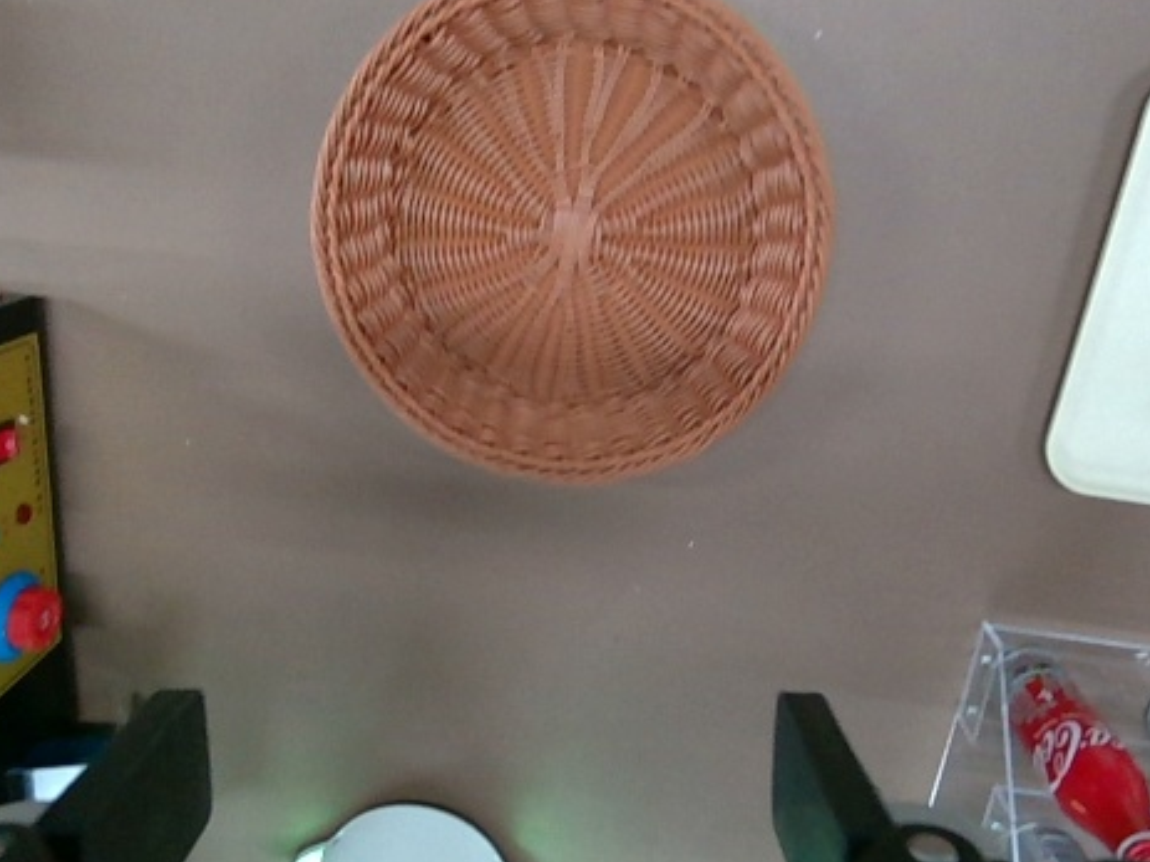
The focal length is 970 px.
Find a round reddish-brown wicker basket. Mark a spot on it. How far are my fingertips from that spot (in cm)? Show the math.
Where the fingertips would meet: at (499, 706), depth ≈ 16.3 cm
Round reddish-brown wicker basket: at (572, 224), depth ≈ 58.5 cm
Forward = object depth − fingertip depth = 58.5 − 16.3 = 42.2 cm
Right of the fingertips ≈ 1.3 cm
Down from the fingertips ≈ -15.7 cm
Distance = √(forward² + right² + down²) = √(42.2² + 1.3² + (-15.7)²) = 45.0 cm
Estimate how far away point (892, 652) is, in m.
0.663
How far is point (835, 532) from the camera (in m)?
0.641
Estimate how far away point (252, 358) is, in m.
0.640
